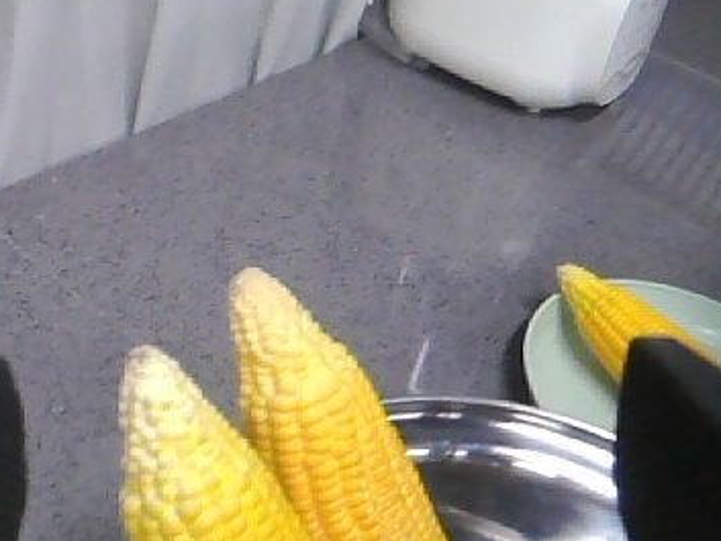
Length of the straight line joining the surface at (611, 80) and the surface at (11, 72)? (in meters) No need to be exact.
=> 0.49m.
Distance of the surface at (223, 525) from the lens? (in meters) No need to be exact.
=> 0.25m.
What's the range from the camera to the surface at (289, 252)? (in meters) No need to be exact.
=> 0.65m.
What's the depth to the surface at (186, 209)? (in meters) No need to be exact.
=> 0.67m.
